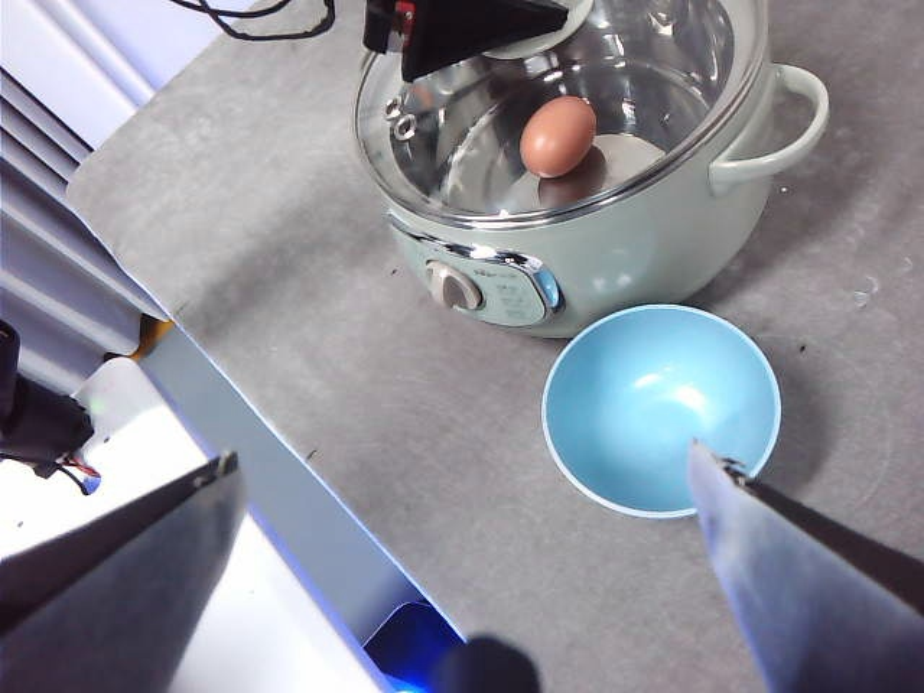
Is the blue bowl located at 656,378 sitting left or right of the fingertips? right
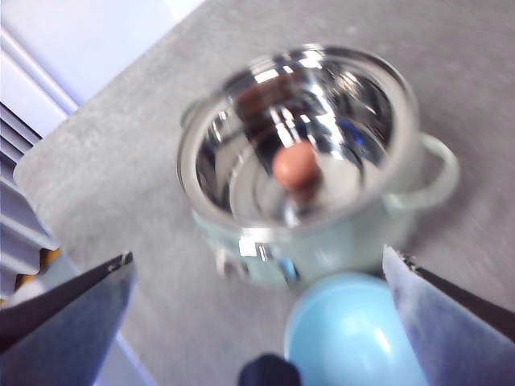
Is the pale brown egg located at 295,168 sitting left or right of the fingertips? right
